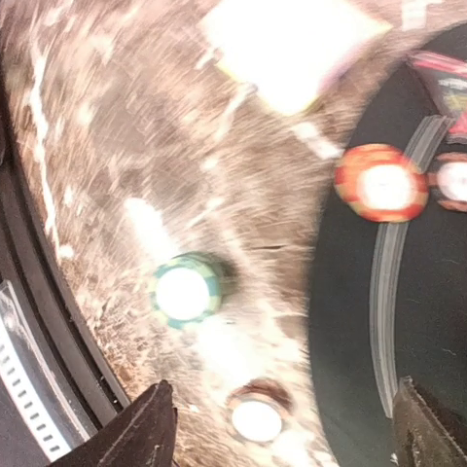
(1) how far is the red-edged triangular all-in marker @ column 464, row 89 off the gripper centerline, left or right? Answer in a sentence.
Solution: Compared with the fingertips, the red-edged triangular all-in marker @ column 464, row 89 sits off to the side by 12.3 cm right.
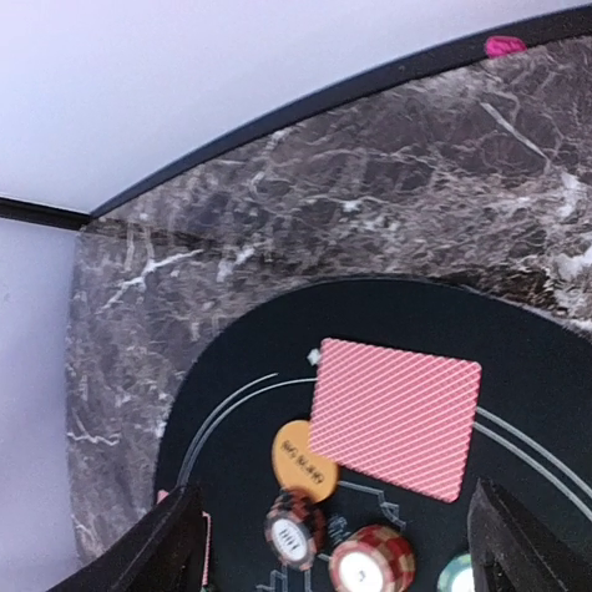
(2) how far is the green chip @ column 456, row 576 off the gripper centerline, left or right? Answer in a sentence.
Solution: Compared with the fingertips, the green chip @ column 456, row 576 sits off to the side by 5.3 cm right.
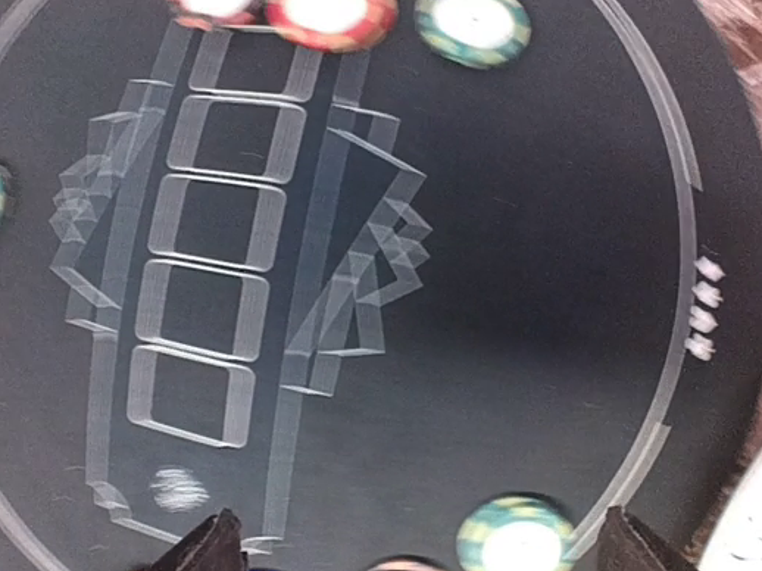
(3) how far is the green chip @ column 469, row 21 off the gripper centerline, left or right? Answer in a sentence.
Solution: Compared with the fingertips, the green chip @ column 469, row 21 sits off to the side by 2.0 cm right.
